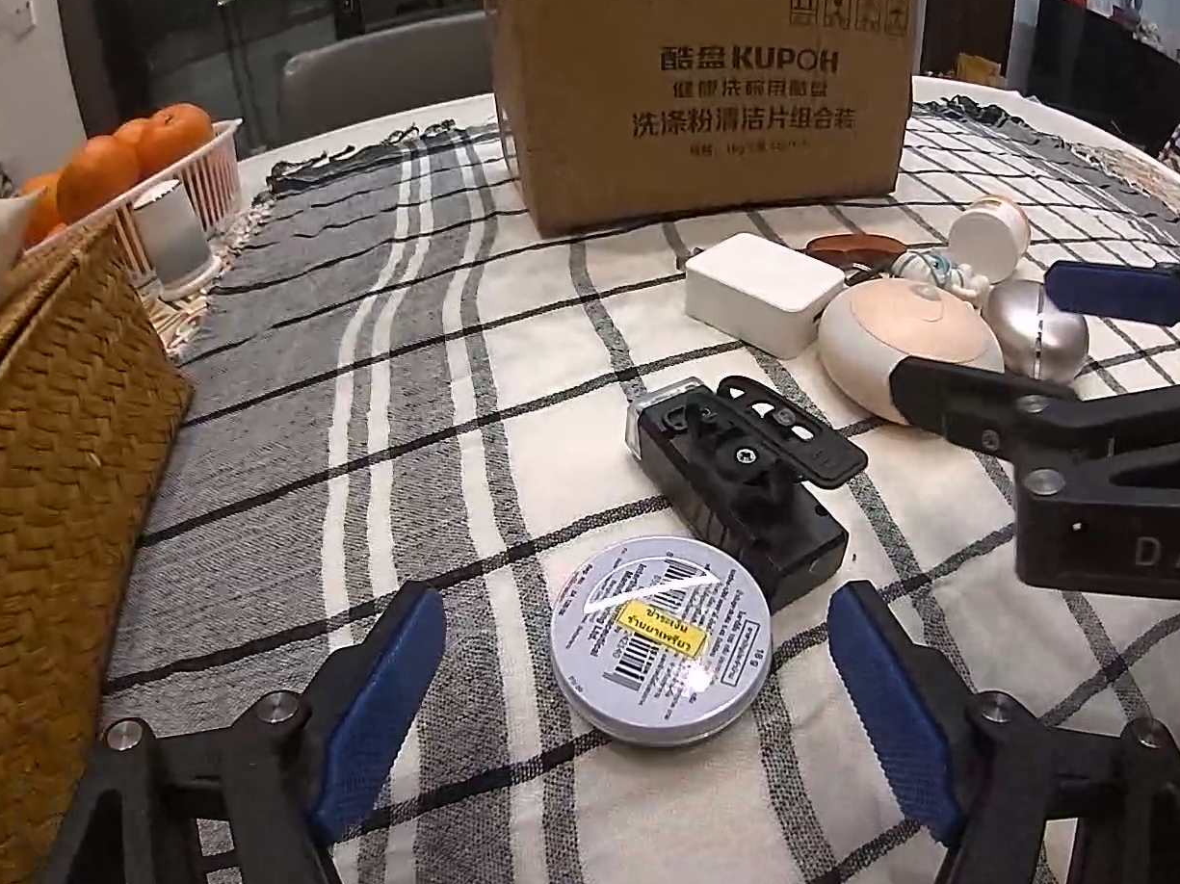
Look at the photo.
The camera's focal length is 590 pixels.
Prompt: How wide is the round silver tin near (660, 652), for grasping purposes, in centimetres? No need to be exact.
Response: 5 cm

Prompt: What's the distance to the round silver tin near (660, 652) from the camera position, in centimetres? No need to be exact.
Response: 12 cm

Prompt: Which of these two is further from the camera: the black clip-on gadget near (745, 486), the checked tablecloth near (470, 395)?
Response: the checked tablecloth

